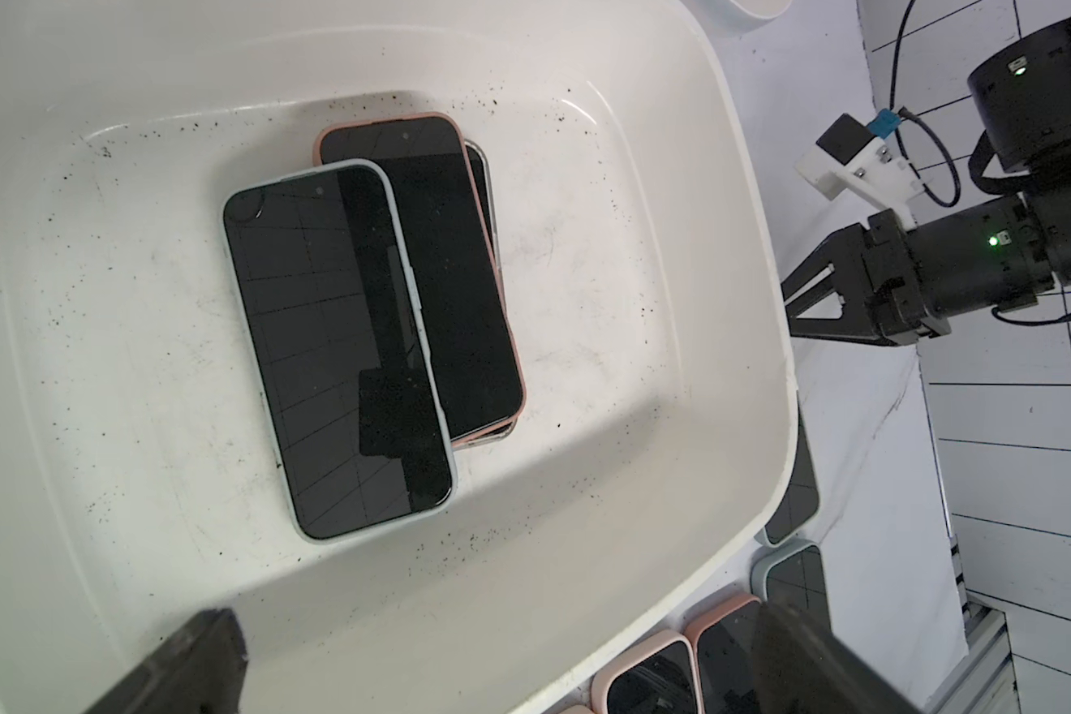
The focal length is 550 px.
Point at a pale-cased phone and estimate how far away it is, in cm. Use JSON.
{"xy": [337, 347], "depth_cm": 24.1}
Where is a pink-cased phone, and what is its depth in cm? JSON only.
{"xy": [451, 268], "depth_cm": 26.7}
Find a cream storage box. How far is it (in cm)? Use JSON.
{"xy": [13, 252], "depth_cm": 20.2}
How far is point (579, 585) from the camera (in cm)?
27.6
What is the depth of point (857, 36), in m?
0.547
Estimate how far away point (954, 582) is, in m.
0.552
